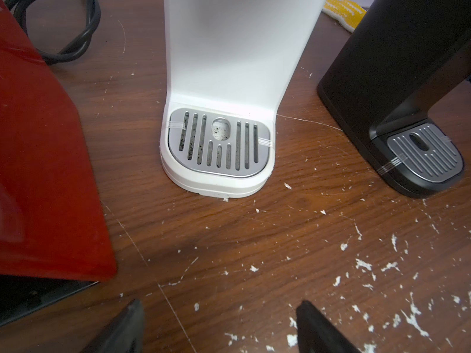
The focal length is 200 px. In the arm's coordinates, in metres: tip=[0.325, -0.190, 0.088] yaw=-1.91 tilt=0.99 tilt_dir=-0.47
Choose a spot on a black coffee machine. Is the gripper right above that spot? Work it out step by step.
Black coffee machine: pixel (419, 46)
Where the gripper would land: (201, 299)
Error right in the image ≈ 0.193 m
Error up in the image ≈ 0.201 m
Image right, in the arm's axes = (cos(yaw), sin(yaw)) = (cos(-1.91), sin(-1.91)) = (-0.333, -0.943)
Image up, in the arm's axes = (-sin(yaw), cos(yaw)) = (0.943, -0.333)
Move = error right × image right + error up × image up = 0.193 × (-0.333, -0.943) + 0.201 × (0.943, -0.333) = (0.125, -0.249) m
Target = tip + move = (0.325, -0.190) + (0.125, -0.249) = (0.450, -0.439) m
Distance to move = √(0.125² + (-0.249)²) = 0.279 m
Lined up (within 0.02 m)? 0.279 ≥ 0.02, so no
